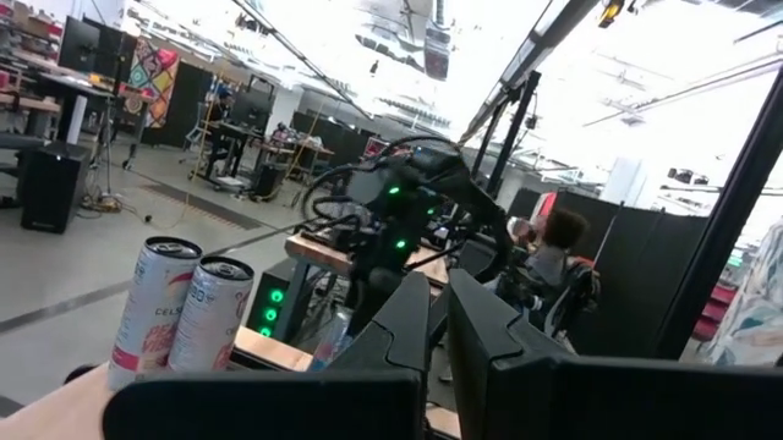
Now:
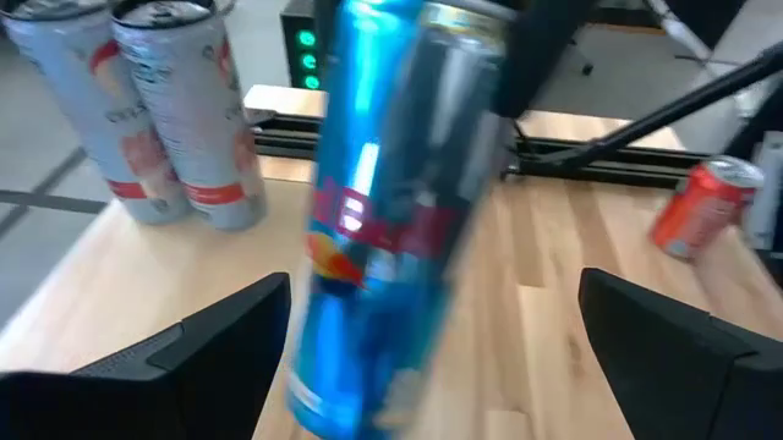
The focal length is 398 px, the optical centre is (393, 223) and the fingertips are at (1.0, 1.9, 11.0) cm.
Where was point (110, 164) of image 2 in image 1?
[131, 338]
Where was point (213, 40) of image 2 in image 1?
[244, 291]
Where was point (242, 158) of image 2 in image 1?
[219, 362]
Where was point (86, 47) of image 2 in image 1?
[174, 272]
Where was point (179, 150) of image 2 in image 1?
[185, 344]
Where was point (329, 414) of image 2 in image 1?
out of view
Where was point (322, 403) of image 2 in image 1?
out of view
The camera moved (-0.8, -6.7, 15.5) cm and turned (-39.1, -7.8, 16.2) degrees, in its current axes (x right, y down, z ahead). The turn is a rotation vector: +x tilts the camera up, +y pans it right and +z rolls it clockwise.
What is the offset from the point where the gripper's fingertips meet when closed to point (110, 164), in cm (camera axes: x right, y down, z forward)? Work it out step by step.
In image 1: (131, 338)
Lens distortion: small
Corrected for the turn = (131, 338) rotated by (39.1, 7.8, -16.2) degrees = (206, 119)
Shift in x = 206 - 110 = 96 px
Pixels from centre = 206 - 393 = -187 px
Depth = (focal length * move right - pixels from centre * move ahead) / shift = (398 * (-0.8) - (-187) * 15.5) / 96 = (-318.4 - (-2898.5)) / 96 = 2580.1 / 96 = 26.9 cm
Right of the camera ≈ -19.4 cm
Down from the camera ≈ -4.0 cm
From the fingertips = (right, down, depth) - fingertips = (-19.4, -4.0, 26.9) - (1.0, 1.9, 11.0) = (-20.4, -5.9, 15.9) cm
Would the fingertips close on that exact spot? no
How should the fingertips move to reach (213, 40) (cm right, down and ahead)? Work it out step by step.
In image 1: (244, 291)
Lens distortion: small
Corrected for the turn = (244, 291) rotated by (39.1, 7.8, -16.2) degrees = (279, 42)
Shift in x = 279 - 213 = 66 px
Pixels from centre = 279 - 393 = -114 px
Depth = (focal length * move right - pixels from centre * move ahead) / shift = (398 * (-0.8) - (-114) * 15.5) / 66 = (-318.4 - (-1767)) / 66 = 1448.6 / 66 = 21.9 cm
Right of the camera ≈ -10.1 cm
Down from the camera ≈ -10.2 cm
From the fingertips = (right, down, depth) - fingertips = (-10.1, -10.2, 21.9) - (1.0, 1.9, 11.0) = (-11.1, -12.1, 10.9) cm
Would the fingertips close on that exact spot? no
